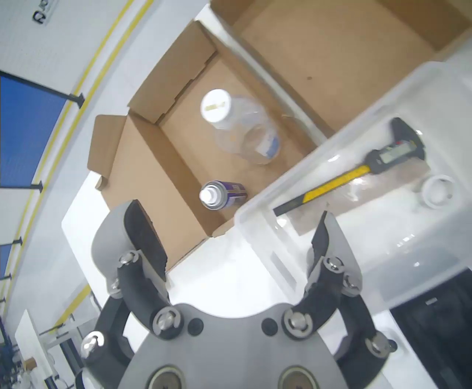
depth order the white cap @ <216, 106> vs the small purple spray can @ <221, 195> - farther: small purple spray can
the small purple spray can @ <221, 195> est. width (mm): 42
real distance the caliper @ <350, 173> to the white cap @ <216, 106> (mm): 227
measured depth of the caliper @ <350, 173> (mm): 264
